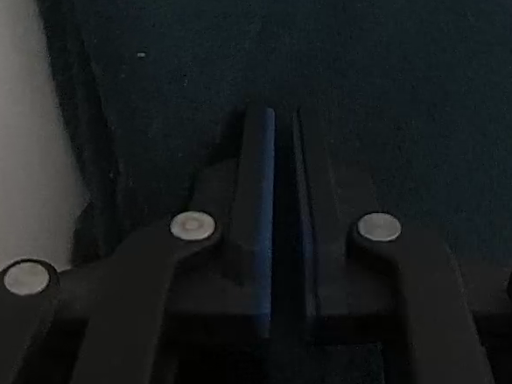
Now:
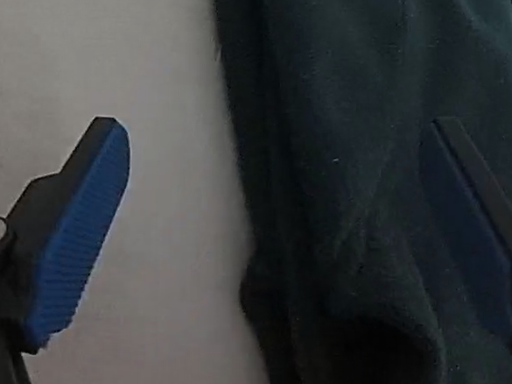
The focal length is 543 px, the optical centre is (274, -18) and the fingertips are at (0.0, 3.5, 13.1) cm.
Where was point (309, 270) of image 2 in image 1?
[113, 218]
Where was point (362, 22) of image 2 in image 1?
out of view
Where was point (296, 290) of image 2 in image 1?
[103, 247]
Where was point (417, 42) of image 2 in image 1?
out of view
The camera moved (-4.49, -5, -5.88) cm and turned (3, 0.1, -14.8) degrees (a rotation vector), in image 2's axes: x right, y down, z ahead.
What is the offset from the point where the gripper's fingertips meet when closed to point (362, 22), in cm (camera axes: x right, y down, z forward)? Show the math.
Same point in image 1: out of view, so can't triangulate
Depth ~ 22.4 cm
Right of the camera = (x - centre x) * depth / focal length = (362 - 274) * 22.4 / 543 = 3.6 cm
Down from the camera = (y - centre y) * depth / focal length = (22 - (-18)) * 22.4 / 543 = 1.7 cm
From the fingertips = (right, down, depth) - fingertips = (3.6, 1.7, 22.4) - (0.0, 3.5, 13.1) = (3.6, -1.8, 9.3) cm
If I closed now, would that point be between the fingertips? no
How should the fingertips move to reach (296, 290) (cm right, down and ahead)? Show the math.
Same point in image 1: (103, 247)
Lens distortion: significant, but it mostly cancels in the depth
With the camera's turn undone = (103, 247) rotated by (-3, -0.1, 14.8) degrees = (30, 228)
Shift in x = 30 - 296 = -266 px
Pixels from centre = 30 - 274 = -244 px
Depth = (focal length * move right - pixels from centre * move ahead) / shift = (543 * (-4.49) - (-244) * (-5.88)) / (-266) = (-2438.07 - 1434.72) / (-266) = -3872.79 / (-266) = 14.6 cm
Right of the camera ~ 0.7 cm
Down from the camera ~ 9.4 cm
From the fingertips = (right, down, depth) - fingertips = (0.7, 9.4, 14.6) - (0.0, 3.5, 13.1) = (0.7, 5.9, 1.5) cm
If I closed now, would that point be between the fingertips? no
